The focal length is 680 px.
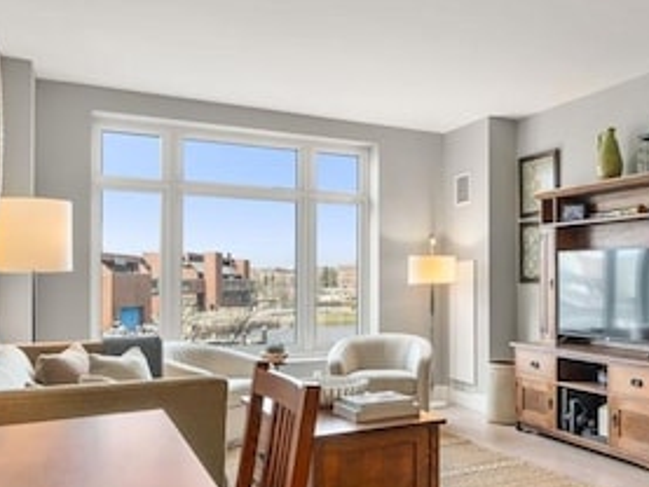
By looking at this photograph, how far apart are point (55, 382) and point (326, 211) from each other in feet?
12.1

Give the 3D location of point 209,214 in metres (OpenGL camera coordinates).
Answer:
(-0.92, 0.24, -6.14)

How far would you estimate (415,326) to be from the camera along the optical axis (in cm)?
650

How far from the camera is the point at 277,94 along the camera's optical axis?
563 centimetres

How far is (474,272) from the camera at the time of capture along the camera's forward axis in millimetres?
6005

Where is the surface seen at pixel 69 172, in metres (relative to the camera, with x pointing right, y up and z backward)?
(-1.83, 0.52, -5.60)

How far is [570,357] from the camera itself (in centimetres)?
456

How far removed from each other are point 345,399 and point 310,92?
2.86 m

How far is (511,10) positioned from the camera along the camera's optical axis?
3595 mm

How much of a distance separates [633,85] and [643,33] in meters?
0.92

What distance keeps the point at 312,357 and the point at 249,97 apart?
7.56 feet

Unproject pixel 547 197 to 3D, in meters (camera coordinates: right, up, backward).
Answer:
(1.73, 0.36, -5.07)

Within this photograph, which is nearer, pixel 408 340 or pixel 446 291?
pixel 408 340

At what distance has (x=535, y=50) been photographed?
13.7ft

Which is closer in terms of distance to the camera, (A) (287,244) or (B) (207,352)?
(B) (207,352)

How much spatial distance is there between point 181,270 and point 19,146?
149 centimetres

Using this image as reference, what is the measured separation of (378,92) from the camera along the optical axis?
5386mm

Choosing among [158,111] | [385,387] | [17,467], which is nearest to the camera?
[17,467]

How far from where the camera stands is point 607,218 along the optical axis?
4427 mm

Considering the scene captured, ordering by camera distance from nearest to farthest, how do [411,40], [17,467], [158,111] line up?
[17,467] → [411,40] → [158,111]

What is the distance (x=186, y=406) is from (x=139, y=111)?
11.6 feet

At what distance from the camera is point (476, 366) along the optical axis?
5.95 meters

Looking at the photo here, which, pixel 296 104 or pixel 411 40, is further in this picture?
pixel 296 104
